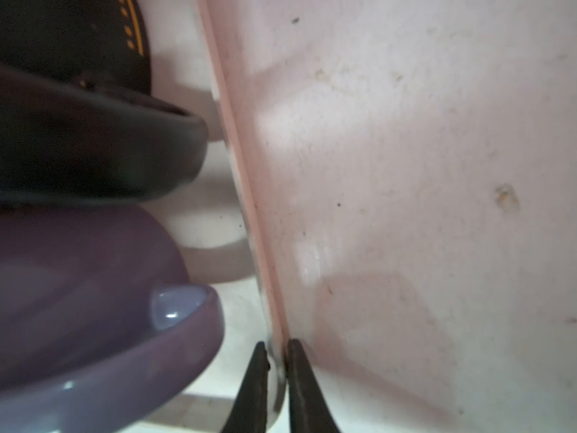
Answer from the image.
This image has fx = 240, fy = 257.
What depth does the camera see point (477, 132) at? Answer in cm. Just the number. 7.0
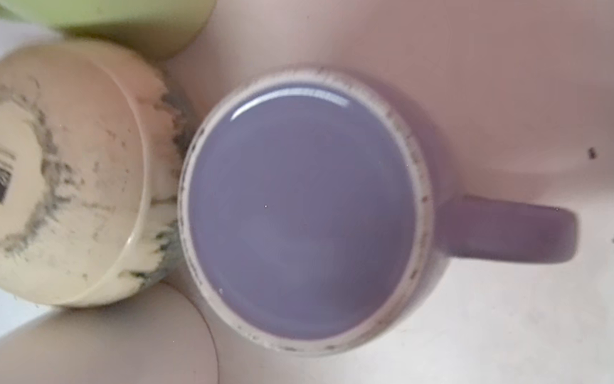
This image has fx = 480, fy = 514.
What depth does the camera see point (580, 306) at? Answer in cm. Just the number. 18.6
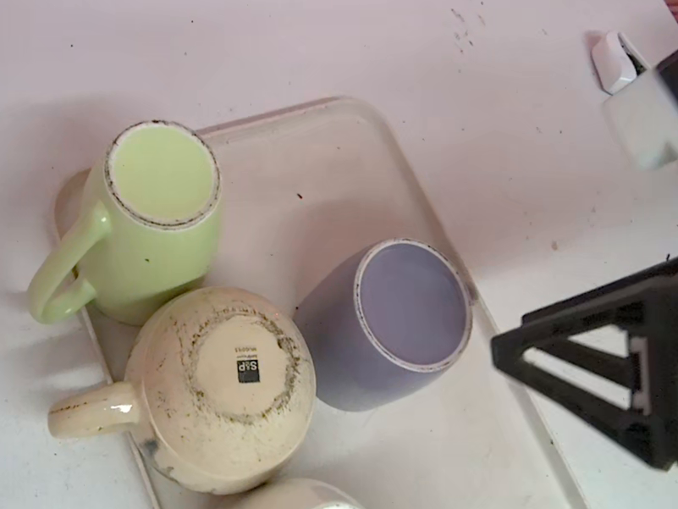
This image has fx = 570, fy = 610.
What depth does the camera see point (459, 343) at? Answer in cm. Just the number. 32.4
